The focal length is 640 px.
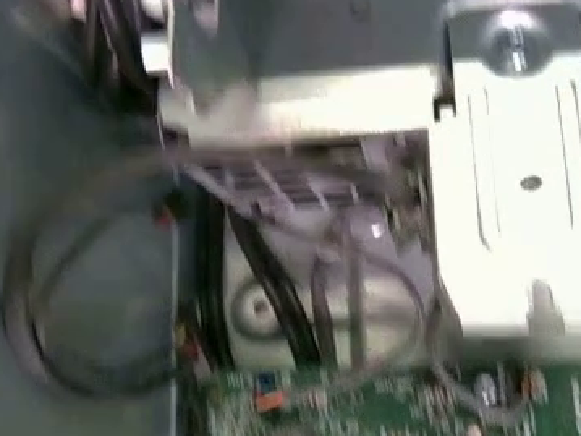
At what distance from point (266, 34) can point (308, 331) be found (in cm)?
11.3

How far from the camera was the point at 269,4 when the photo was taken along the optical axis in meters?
0.161

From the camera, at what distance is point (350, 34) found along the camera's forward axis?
6.18 inches

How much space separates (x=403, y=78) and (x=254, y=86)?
0.036 metres

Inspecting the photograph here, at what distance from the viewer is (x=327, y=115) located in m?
0.156

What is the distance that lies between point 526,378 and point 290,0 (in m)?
0.152

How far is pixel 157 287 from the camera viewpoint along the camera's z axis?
23.6 centimetres

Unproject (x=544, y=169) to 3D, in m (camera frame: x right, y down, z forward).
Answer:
(0.058, -0.011, 0.143)

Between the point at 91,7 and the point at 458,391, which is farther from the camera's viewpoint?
the point at 458,391

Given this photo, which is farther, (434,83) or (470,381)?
(470,381)

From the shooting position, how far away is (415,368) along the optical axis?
0.743ft

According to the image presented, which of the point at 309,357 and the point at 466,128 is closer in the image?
the point at 466,128

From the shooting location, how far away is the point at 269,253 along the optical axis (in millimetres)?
236

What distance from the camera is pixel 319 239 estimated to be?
0.234 m

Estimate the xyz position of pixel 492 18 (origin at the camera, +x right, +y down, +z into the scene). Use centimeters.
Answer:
(4.8, -4.8, 15.1)

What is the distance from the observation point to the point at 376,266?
0.231 meters

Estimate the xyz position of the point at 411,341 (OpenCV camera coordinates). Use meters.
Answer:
(0.044, 0.044, 0.227)

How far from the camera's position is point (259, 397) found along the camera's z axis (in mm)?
232

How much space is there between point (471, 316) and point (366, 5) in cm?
7.9

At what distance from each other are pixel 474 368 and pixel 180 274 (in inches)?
4.48

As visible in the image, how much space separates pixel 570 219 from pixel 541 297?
1.9 centimetres
